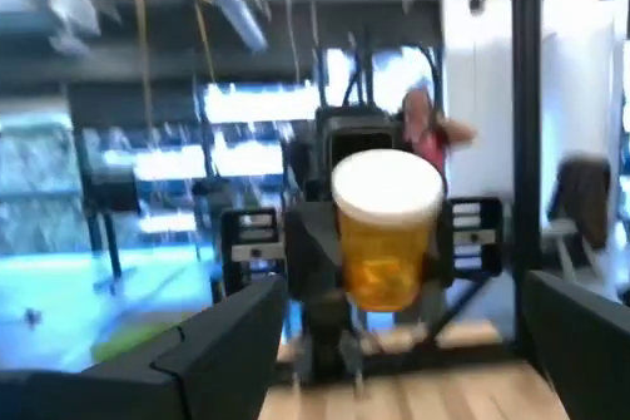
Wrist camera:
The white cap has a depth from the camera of 15.7 centimeters.
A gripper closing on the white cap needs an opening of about 4.3 centimeters.
